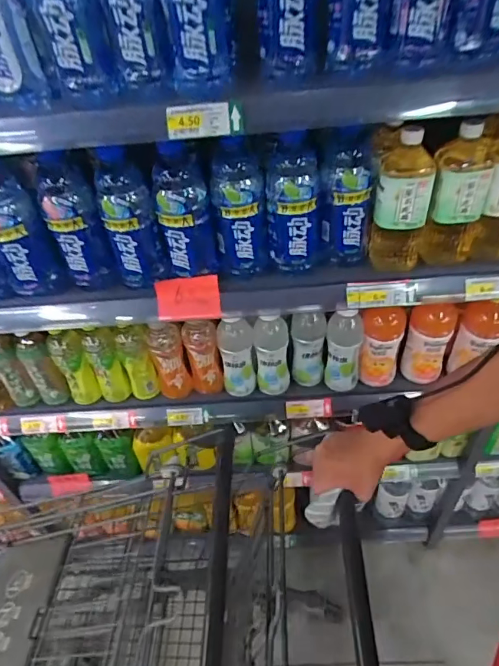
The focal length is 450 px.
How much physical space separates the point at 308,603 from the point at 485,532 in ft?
2.053

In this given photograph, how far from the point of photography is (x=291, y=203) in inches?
26.23

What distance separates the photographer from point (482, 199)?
674 mm

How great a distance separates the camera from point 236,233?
27.78 inches

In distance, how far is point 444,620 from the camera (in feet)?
4.233

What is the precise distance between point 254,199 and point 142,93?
0.669ft

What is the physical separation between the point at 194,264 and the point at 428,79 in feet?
1.354

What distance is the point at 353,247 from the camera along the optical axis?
74.5cm

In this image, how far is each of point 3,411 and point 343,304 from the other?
30.71 inches

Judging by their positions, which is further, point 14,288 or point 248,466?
point 248,466

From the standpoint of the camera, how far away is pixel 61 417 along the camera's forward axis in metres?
0.979

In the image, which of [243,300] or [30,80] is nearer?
[30,80]

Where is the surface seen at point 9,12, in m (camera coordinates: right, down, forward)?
(-0.287, -0.383, 0.535)

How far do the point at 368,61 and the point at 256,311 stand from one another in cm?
39.2

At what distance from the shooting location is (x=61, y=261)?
744 millimetres

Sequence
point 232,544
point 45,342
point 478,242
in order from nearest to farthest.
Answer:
1. point 478,242
2. point 45,342
3. point 232,544

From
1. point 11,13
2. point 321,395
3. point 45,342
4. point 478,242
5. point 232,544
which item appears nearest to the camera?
point 11,13

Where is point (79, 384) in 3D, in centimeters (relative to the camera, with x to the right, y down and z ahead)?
(-35.9, 10.9, 94.7)

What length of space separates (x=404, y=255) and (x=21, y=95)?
0.609 metres

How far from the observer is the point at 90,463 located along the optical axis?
44.53 inches

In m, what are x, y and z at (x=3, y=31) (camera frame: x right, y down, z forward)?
(-0.293, -0.359, 0.533)

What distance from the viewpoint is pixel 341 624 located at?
4.234 feet

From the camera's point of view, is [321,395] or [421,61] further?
[321,395]
